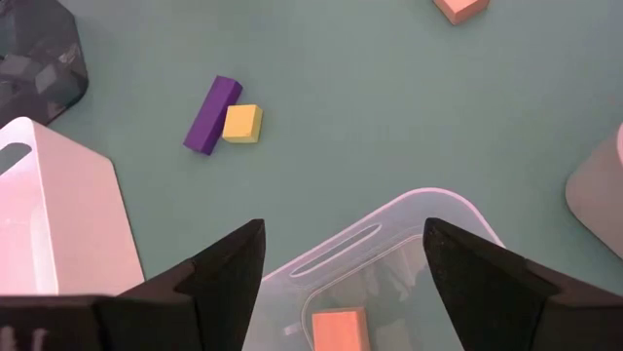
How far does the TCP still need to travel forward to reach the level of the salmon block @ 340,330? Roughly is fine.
51 mm forward.

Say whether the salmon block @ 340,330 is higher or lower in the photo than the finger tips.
In the photo, the salmon block @ 340,330 appears lower than the finger tips.

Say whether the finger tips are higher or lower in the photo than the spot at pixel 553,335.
In the photo, the finger tips appear higher than the spot at pixel 553,335.

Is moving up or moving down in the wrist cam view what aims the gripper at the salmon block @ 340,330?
Move down in the image.

